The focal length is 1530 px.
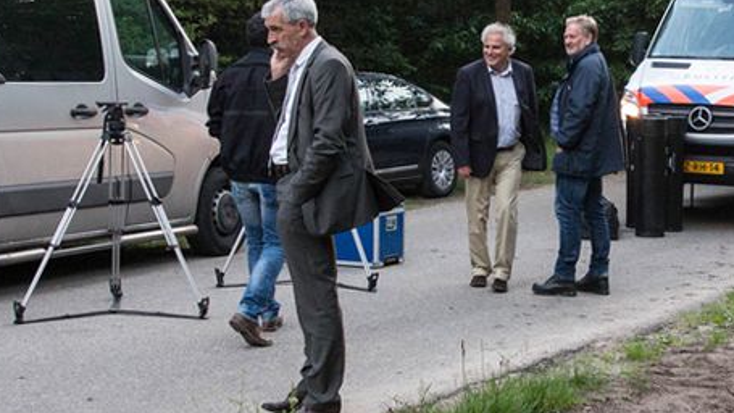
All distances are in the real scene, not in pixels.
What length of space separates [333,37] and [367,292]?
582 inches

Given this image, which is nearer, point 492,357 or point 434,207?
point 492,357

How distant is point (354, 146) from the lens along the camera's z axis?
6.92 metres

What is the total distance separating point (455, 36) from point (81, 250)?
49.2 ft

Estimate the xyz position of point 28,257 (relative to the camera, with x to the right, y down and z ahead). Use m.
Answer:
(-2.38, 0.36, 10.64)

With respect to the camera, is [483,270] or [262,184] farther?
[483,270]

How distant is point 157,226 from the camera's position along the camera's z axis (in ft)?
38.6

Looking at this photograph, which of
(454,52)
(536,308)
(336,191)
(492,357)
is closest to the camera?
(336,191)

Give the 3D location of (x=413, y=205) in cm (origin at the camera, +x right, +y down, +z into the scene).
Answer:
(52, -1, 1730)

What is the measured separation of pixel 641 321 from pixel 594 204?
134cm

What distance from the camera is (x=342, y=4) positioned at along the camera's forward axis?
25.1 m

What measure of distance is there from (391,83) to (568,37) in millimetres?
6382

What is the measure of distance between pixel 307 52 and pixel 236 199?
94.0 inches

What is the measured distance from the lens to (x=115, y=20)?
37.9ft

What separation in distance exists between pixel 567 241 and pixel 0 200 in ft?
13.2

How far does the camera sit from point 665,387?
7.84 m

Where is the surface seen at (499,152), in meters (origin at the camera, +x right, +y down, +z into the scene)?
(0.95, -0.39, 11.13)

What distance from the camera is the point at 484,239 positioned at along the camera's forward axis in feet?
37.1

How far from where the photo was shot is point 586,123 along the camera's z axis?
10.8 m

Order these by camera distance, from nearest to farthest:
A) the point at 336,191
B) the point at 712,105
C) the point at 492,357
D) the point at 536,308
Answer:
the point at 336,191, the point at 492,357, the point at 536,308, the point at 712,105

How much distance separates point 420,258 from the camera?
12814mm

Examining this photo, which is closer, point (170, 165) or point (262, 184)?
point (262, 184)

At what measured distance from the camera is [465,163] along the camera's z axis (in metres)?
11.0
